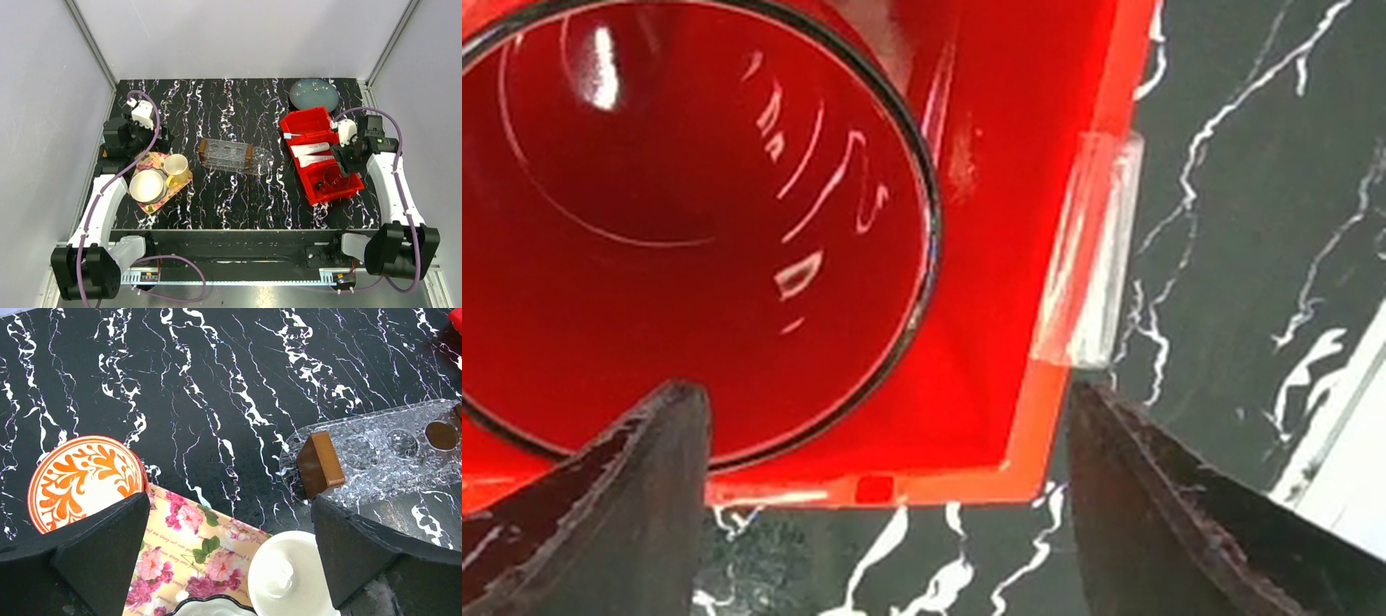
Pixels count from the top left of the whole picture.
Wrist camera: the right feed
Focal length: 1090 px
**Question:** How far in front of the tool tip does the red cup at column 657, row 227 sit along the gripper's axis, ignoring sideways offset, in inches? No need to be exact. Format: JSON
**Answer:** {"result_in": 3}

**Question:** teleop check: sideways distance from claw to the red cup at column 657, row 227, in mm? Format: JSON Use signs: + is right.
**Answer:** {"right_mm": -55}

